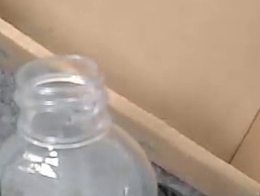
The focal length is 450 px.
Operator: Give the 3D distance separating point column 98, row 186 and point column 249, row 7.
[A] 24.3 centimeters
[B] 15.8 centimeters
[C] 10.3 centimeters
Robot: [B]
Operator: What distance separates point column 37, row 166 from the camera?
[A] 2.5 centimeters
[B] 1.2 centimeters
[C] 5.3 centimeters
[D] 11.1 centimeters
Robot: [D]
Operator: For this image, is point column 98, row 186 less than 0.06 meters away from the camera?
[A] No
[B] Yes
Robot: [A]
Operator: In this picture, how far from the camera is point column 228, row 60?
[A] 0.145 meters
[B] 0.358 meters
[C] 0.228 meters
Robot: [C]
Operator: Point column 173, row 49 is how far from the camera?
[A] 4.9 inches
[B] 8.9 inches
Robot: [B]
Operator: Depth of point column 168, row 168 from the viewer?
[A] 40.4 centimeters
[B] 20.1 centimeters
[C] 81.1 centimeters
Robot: [B]
